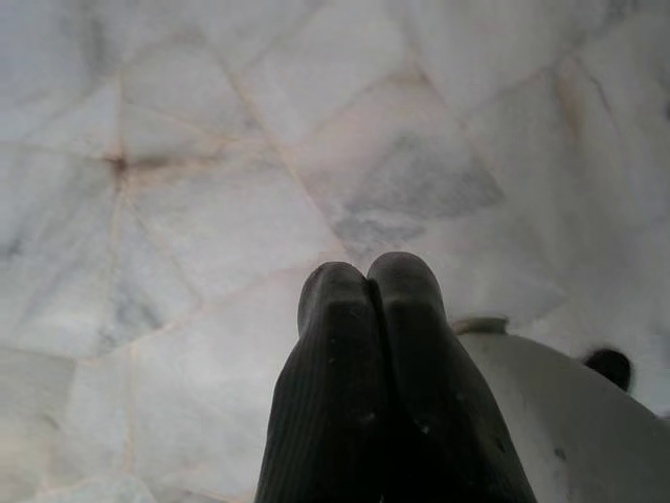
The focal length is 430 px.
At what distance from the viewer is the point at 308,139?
66.2 cm

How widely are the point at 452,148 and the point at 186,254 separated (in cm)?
44.7

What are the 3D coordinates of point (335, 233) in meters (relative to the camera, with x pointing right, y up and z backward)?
(-0.003, 0.031, -0.660)

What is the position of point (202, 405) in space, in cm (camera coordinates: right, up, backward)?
(-21.4, -24.1, -67.1)

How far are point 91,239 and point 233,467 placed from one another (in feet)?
1.406

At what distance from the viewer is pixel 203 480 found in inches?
26.45

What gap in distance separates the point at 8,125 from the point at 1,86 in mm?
74

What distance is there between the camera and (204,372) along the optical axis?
0.670m

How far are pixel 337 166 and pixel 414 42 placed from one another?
0.228 meters

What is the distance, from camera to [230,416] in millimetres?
669

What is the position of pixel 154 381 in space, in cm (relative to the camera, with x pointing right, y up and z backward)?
(-29.1, -20.5, -67.3)

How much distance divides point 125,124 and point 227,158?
0.583 ft

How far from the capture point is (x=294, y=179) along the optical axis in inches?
26.07

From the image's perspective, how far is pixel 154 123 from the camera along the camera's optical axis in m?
0.671

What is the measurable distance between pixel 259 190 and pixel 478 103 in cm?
36.8

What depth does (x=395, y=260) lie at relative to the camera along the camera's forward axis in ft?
0.296

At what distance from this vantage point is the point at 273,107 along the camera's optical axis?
2.178 ft

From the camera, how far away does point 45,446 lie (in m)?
0.685
